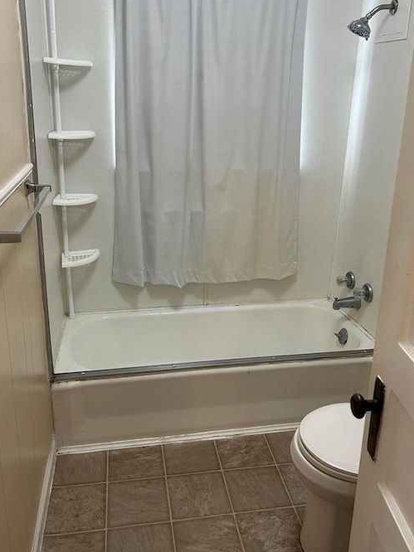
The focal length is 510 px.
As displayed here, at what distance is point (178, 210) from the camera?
253 cm

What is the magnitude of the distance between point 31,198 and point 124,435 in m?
1.12

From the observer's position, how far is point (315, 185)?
2714mm

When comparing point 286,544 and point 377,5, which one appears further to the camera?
point 377,5

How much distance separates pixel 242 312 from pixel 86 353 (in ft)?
2.83

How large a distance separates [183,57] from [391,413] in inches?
75.0

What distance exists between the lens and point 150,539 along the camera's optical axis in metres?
1.80

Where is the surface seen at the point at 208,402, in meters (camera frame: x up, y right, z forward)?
(-0.56, 0.01, 2.28)

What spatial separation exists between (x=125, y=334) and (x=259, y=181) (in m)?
1.06

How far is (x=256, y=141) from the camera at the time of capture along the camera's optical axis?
8.17 feet

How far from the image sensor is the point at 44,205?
2108 millimetres

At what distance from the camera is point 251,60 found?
2358 millimetres

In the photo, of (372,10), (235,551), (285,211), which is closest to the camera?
(235,551)

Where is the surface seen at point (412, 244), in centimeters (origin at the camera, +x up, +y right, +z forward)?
(5, 34, 83)

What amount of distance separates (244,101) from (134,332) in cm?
131

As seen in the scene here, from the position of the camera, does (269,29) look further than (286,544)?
Yes

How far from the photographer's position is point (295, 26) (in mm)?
2347

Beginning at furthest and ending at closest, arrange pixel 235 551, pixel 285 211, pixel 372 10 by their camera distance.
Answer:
pixel 285 211 > pixel 372 10 > pixel 235 551

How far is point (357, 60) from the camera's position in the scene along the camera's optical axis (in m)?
2.51

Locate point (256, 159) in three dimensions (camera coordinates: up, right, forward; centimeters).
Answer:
(58, 25, 253)

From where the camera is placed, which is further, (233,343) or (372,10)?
(233,343)

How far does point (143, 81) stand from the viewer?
2.31 meters

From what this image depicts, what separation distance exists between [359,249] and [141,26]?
1498 mm
